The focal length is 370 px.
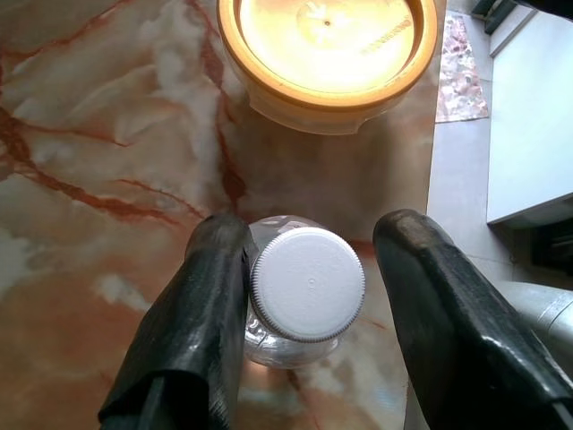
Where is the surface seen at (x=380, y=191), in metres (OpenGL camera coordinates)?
(0.062, 0.016, -0.246)

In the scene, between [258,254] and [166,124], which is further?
[166,124]

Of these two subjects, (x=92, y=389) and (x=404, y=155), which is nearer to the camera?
(x=92, y=389)

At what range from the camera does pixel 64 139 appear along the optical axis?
9.35 inches

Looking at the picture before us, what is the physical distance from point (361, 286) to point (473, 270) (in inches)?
1.11

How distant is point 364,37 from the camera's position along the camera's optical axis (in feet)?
0.70

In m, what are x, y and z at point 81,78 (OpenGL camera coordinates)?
(-0.144, 0.095, -0.250)

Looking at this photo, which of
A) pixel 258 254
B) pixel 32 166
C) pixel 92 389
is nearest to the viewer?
pixel 258 254

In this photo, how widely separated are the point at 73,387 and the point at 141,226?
0.10m

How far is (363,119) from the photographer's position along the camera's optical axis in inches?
8.01

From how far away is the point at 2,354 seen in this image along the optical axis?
203 millimetres

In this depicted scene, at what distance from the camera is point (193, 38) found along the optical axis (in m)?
0.27

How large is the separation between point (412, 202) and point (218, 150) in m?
0.14

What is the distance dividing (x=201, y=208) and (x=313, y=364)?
0.386ft

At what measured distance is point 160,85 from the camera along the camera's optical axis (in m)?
0.25

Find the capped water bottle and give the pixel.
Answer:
[304,286]

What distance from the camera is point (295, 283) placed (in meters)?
0.09

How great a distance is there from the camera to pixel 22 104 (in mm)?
242
